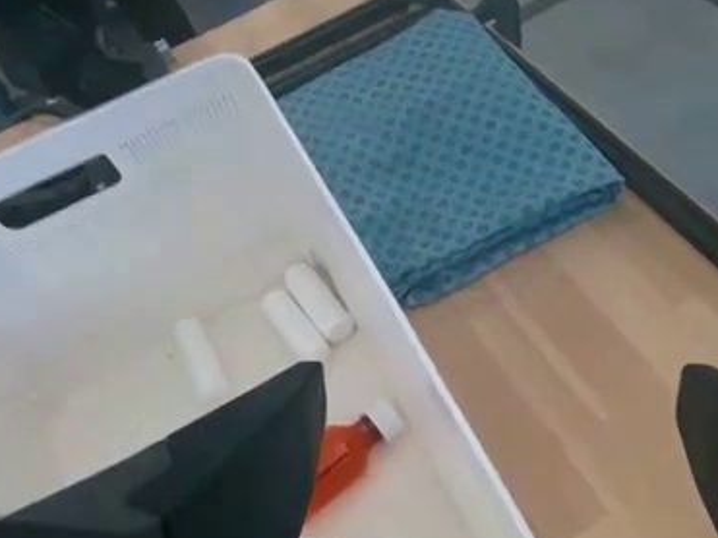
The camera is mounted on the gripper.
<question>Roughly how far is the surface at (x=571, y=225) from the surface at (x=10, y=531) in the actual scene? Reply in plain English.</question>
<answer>The real-world distance between the surface at (x=571, y=225) and the surface at (x=10, y=531) is approximately 53.5 centimeters.</answer>
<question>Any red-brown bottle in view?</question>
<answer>Yes</answer>
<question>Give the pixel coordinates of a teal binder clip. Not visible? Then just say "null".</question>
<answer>null</answer>
